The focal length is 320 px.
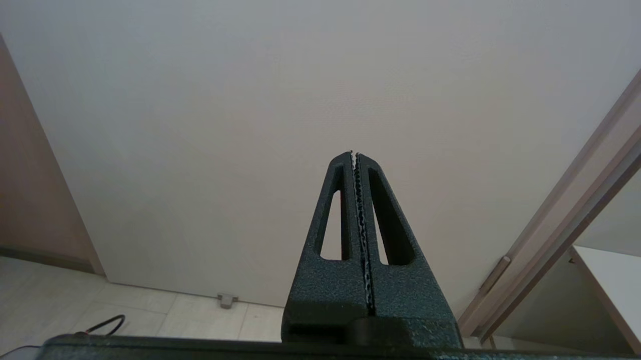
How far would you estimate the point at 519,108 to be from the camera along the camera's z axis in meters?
0.469

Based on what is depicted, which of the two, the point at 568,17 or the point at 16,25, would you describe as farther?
the point at 16,25

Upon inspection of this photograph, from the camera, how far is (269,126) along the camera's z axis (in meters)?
0.524

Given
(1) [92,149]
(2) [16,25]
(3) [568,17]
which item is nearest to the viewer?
(3) [568,17]

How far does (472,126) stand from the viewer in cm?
49.3

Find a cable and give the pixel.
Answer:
[95, 327]

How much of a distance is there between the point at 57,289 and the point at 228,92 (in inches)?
30.58

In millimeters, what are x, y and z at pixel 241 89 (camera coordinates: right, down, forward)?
(-121, -139, 489)

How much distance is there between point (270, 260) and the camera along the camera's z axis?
2.432 ft

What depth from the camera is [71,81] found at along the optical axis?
0.528 meters

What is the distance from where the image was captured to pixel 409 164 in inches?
21.41

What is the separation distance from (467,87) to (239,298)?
73.6 centimetres

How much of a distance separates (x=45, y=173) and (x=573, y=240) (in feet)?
3.593

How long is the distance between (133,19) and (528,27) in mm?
531

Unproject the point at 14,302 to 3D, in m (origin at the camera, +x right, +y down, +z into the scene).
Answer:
(-0.776, 0.308, 0.807)

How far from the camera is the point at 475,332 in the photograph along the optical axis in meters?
0.862

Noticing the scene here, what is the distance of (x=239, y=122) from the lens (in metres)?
0.530

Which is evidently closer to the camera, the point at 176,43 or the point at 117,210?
the point at 176,43
